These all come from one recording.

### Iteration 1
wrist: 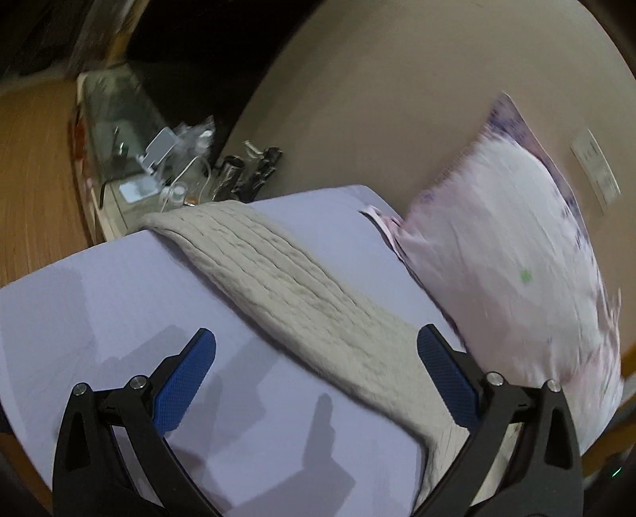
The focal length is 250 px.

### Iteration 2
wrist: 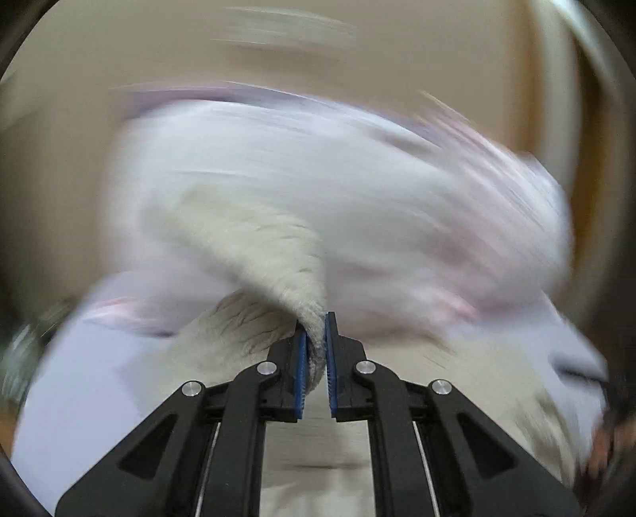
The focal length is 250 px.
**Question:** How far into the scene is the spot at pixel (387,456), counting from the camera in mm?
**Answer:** About 40 millimetres

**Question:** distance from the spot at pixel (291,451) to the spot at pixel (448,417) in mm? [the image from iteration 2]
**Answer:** About 183 millimetres

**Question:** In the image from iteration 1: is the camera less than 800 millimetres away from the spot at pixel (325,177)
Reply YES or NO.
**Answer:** YES

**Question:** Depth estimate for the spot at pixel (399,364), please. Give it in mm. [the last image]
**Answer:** About 274 millimetres

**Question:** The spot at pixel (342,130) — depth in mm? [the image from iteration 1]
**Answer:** About 576 millimetres

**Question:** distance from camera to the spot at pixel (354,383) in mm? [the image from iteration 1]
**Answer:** About 161 millimetres

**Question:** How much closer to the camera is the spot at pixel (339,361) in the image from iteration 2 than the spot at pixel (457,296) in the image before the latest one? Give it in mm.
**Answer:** 243 millimetres

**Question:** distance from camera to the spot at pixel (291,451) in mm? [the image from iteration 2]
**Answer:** About 170 millimetres

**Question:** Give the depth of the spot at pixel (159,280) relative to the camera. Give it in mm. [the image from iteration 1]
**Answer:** About 131 millimetres

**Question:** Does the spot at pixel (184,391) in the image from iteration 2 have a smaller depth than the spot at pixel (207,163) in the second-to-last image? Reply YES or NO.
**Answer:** YES

